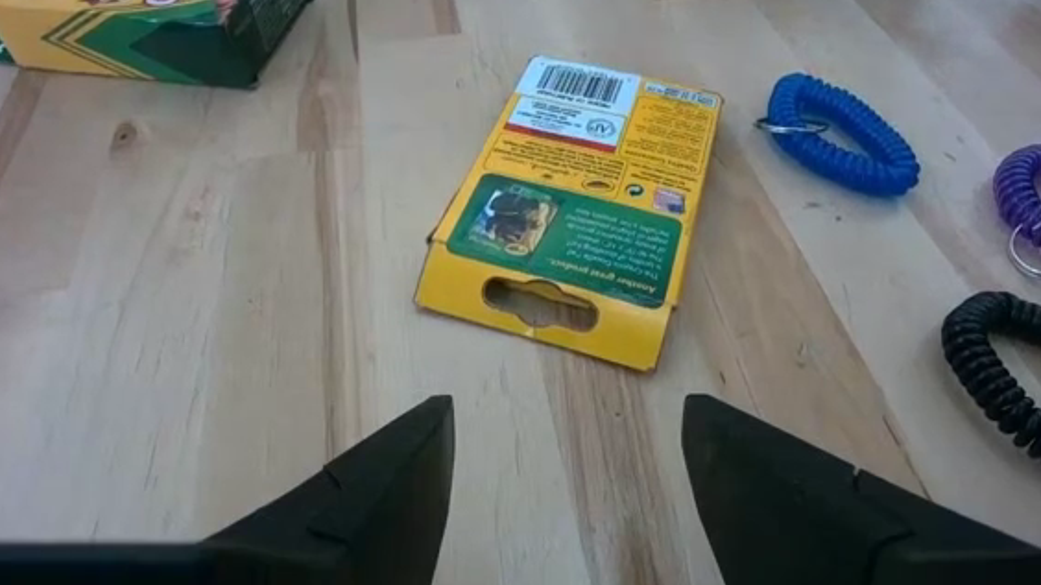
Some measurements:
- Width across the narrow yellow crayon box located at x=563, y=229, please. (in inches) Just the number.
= 2.7
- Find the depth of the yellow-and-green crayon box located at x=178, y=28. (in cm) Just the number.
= 20.6
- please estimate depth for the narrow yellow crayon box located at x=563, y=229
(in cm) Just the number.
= 17.2
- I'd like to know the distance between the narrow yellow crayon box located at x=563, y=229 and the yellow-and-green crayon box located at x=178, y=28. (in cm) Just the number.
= 15.6
